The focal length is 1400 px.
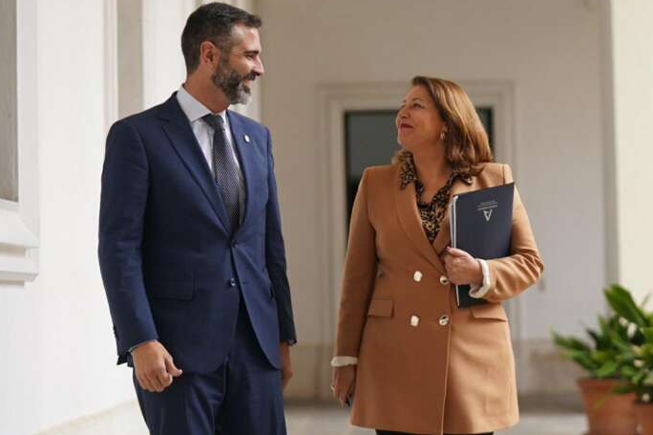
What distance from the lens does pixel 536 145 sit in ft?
49.1

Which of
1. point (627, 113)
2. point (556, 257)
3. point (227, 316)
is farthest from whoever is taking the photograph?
point (556, 257)

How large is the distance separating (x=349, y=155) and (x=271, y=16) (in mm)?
1711

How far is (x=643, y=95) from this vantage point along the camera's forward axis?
11281 mm

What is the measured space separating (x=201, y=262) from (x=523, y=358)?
1167 centimetres

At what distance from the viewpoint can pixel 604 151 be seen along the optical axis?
1193cm

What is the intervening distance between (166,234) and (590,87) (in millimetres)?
12026

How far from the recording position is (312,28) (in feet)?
49.3

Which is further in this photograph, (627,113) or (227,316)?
(627,113)

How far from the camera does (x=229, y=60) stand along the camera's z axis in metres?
3.58

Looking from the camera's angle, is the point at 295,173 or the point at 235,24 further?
the point at 295,173

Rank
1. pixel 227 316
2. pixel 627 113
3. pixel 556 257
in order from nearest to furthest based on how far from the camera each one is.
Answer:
1. pixel 227 316
2. pixel 627 113
3. pixel 556 257

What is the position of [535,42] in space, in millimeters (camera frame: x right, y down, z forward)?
(2252, -1887, 14995)

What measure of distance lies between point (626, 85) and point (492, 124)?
3813 millimetres

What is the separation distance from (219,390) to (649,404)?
4.40m

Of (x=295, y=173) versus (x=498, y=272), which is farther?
(x=295, y=173)

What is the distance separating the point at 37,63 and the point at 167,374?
1.68 metres

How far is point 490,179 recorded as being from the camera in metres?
3.80

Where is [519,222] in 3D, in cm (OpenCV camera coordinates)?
(53, 1, 381)

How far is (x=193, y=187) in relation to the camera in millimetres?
3532

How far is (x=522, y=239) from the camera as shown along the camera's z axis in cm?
380

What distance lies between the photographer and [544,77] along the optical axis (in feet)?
49.2

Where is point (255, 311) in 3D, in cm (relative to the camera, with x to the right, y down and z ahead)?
(-18, 24, 357)
